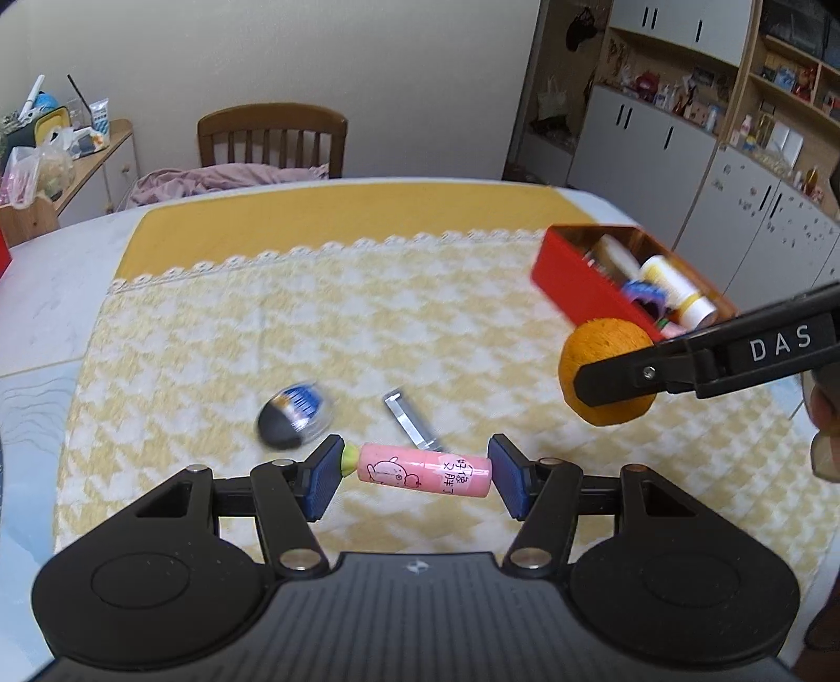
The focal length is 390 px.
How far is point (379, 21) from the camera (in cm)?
84.3
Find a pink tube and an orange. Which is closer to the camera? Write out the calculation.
Pink tube: pixel (386, 465), depth ≈ 14.2 cm
Orange: pixel (599, 339), depth ≈ 16.5 cm
Compare the depths: 14.2 < 16.5
Answer: pink tube
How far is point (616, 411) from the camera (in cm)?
15.8
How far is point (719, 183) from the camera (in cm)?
146.0
